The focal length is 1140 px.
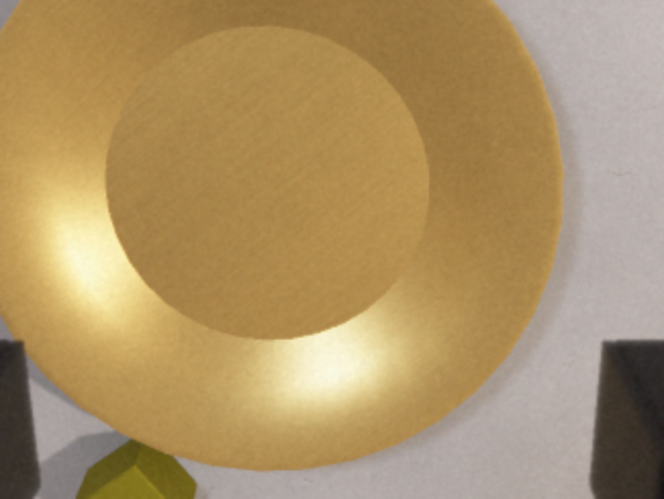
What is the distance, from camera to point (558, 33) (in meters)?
0.364

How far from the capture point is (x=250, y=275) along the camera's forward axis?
15.27 inches

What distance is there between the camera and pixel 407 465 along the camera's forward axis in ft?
1.362

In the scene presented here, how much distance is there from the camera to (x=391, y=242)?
383mm

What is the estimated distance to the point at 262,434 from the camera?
39.1 centimetres

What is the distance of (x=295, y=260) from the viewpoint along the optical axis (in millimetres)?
386

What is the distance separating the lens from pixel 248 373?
39.4cm

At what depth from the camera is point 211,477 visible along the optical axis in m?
0.418

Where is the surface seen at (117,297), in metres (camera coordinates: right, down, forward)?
(-0.072, 0.016, 0.387)

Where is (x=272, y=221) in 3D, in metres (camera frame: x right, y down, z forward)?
(-0.020, -0.009, 0.382)
